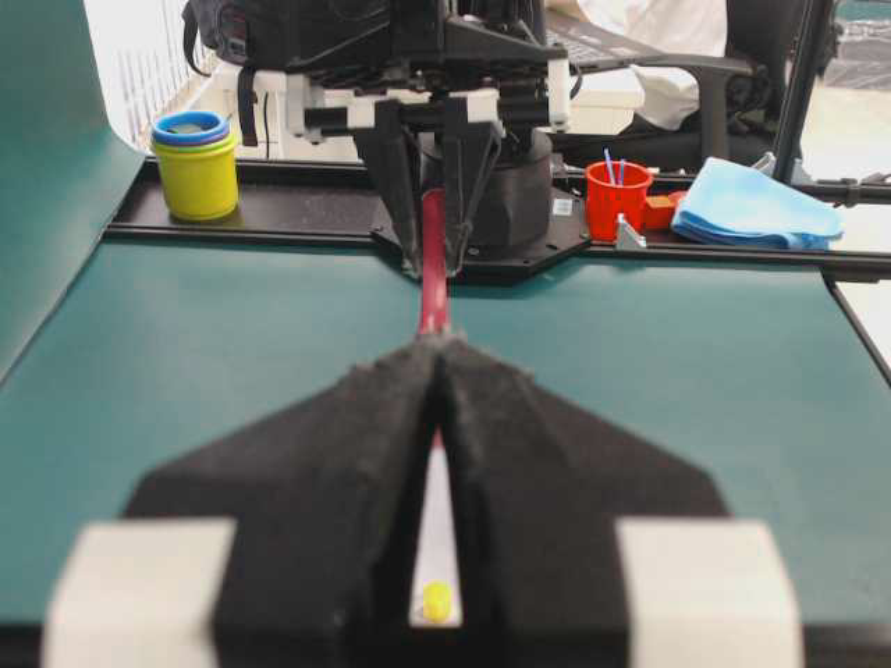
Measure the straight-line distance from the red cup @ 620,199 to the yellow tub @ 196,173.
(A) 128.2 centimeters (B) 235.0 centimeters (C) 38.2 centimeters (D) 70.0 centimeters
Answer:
(C) 38.2 centimeters
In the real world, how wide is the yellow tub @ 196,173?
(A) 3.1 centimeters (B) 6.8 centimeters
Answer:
(B) 6.8 centimeters
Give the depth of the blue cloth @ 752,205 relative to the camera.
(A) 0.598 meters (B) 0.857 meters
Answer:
(B) 0.857 meters
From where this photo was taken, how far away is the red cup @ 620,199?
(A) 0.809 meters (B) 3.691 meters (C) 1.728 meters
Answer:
(A) 0.809 meters
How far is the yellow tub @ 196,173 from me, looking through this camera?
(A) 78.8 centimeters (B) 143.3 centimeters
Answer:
(A) 78.8 centimeters
